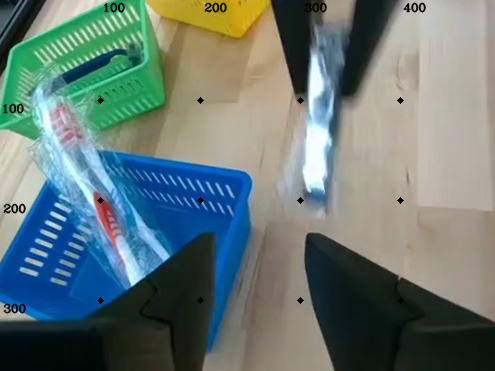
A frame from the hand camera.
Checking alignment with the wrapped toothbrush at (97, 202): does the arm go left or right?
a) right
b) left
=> b
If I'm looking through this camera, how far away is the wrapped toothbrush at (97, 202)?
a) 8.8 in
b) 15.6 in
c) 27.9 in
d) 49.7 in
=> a
